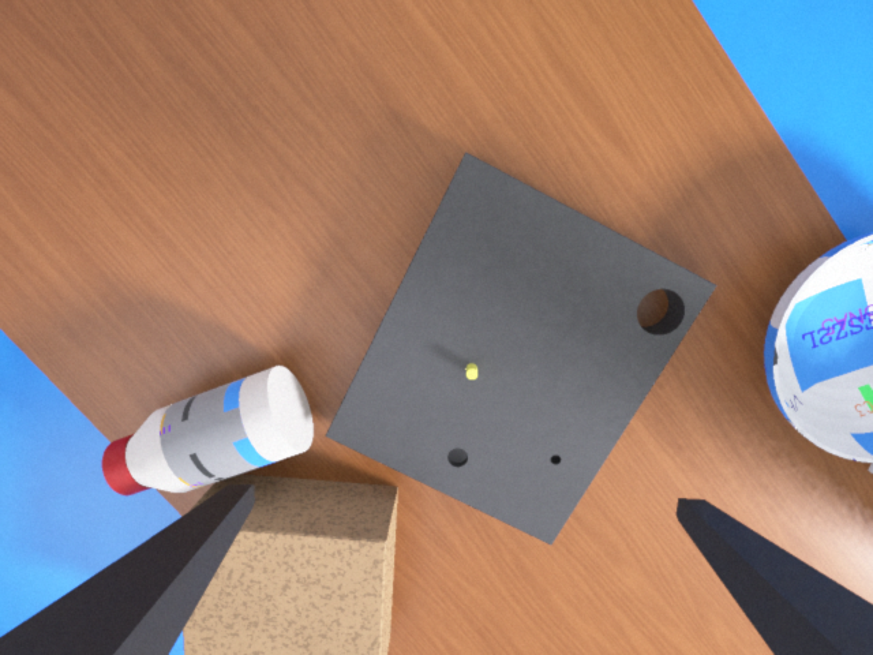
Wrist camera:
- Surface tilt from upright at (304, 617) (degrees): 90
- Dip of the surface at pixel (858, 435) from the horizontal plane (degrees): 51
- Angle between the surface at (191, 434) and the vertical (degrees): 66
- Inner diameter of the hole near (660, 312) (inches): 1
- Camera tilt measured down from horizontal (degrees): 78
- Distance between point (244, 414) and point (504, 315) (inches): 5
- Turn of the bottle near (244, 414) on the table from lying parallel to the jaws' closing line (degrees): 23
